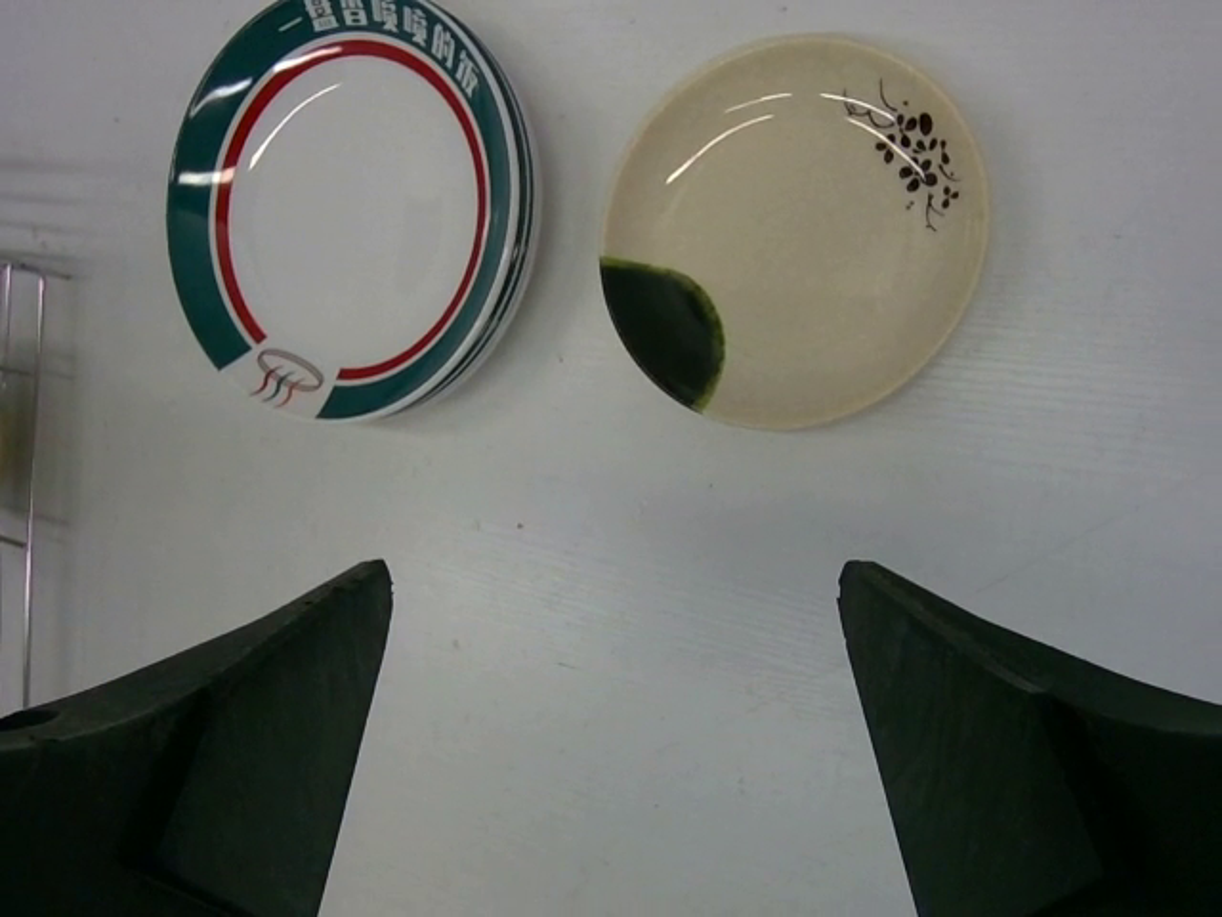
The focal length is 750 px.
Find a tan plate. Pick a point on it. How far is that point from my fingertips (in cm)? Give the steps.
Where the fingertips would meet: pixel (610, 582), depth ~ 14.9 cm
Tan plate: pixel (795, 237), depth ~ 30.7 cm
Ahead = object depth - fingertip depth = 30.7 - 14.9 = 15.8 cm
Right of the fingertips ~ 7.4 cm
Down from the fingertips ~ -11.6 cm
Distance = sqrt(ahead**2 + right**2 + down**2) = sqrt(15.8**2 + 7.4**2 + (-11.6)**2) = 21.0 cm
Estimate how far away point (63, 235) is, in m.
0.47
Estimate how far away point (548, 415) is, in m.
0.35
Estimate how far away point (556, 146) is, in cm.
34.4
